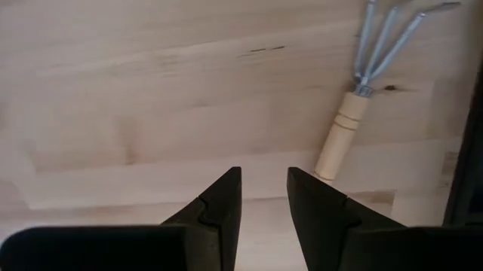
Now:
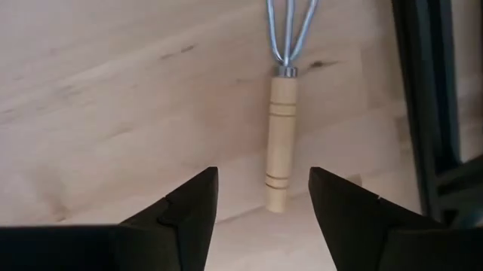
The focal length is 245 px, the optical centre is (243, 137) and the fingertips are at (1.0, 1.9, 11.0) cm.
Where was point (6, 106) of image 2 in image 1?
[113, 61]
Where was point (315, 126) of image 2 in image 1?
[370, 141]
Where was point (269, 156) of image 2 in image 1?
[321, 158]
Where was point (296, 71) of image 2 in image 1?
[371, 91]
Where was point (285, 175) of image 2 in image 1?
[331, 177]
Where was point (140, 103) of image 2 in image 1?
[222, 85]
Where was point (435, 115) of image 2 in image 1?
out of view
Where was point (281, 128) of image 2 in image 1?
[340, 137]
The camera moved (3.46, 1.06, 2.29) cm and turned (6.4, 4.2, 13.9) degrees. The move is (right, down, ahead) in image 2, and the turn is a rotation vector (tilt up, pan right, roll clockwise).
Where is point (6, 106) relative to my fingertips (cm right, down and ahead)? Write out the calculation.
In image 1: (113, 61)
Lens distortion: small
With the camera's turn undone = (113, 61) rotated by (-6.4, -4.2, -13.9) degrees = (80, 123)
Shift in x = 80 − 6 = 74 px
Pixels from centre = 80 − 243 = -163 px
Depth = (focal length × move right − pixels from centre × move ahead) ÷ shift = (245 × 3.46 − (-163) × 2.29) ÷ 74 = (847.7 − (-373.27)) ÷ 74 = 1220.97 ÷ 74 = 16.5 cm
Right of the camera ≈ -16.2 cm
Down from the camera ≈ -2.1 cm
Offset = (right, down, depth) − fingertips = (-16.2, -2.1, 16.5) − (1.0, 1.9, 11.0) = (-17.2, -4.0, 5.5) cm
If I closed now, would that point be between the fingertips? no
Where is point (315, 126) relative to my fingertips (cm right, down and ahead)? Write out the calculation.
In image 1: (370, 141)
Lens distortion: small
With the camera's turn undone = (370, 141) rotated by (-6.4, -4.2, -13.9) degrees = (349, 140)
Shift in x = 349 − 315 = 34 px
Pixels from centre = 349 − 243 = 106 px
Depth = (focal length × move right − pixels from centre × move ahead) ÷ shift = (245 × 3.46 − 106 × 2.29) ÷ 34 = (847.7 − 242.74) ÷ 34 = 604.96 ÷ 34 = 17.8 cm
Right of the camera = (x − centre x) × depth ÷ focal length = (315 − 243) × 17.8 ÷ 245 = 5.2 cm
Down from the camera = (y − centre y) × depth ÷ focal length = (126 − 137) × 17.8 ÷ 245 = -0.8 cm
Offset = (right, down, depth) − fingertips = (5.2, -0.8, 17.8) − (1.0, 1.9, 11.0) = (4.2, -2.7, 6.8) cm
If I closed now, would that point be between the fingertips? no
